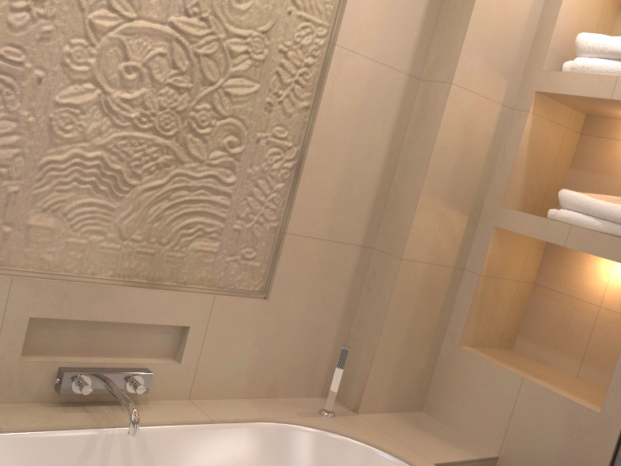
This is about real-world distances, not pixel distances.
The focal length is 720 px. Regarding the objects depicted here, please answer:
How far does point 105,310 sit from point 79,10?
32.7 inches

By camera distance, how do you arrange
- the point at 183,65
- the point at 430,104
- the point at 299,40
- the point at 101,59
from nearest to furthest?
the point at 101,59 < the point at 183,65 < the point at 299,40 < the point at 430,104

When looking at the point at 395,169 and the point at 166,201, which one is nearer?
the point at 166,201

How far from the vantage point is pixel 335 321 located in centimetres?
266

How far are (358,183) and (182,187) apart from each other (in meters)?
0.69

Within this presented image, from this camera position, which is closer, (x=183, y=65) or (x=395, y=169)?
(x=183, y=65)

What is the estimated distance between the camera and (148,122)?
2048 millimetres

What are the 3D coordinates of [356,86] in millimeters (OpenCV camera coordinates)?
(155, -497, 2443)

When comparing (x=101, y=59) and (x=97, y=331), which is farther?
(x=97, y=331)

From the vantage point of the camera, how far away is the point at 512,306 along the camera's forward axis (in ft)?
9.65

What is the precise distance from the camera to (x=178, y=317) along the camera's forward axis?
2230 millimetres

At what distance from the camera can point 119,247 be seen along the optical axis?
6.82 feet

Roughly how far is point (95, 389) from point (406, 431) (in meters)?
1.14

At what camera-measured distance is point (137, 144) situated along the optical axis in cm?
204

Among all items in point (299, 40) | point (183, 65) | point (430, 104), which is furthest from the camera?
point (430, 104)

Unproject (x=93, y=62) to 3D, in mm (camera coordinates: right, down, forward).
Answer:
(-575, -453, 1907)

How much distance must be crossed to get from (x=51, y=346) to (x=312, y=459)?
935 mm

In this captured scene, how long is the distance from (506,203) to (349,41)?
0.89m

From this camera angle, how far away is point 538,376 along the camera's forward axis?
8.65 ft

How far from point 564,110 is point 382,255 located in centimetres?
94

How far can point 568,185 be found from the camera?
294cm

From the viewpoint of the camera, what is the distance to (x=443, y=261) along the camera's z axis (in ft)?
8.93

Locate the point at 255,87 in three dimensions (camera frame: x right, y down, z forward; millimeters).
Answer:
(-172, -452, 2231)
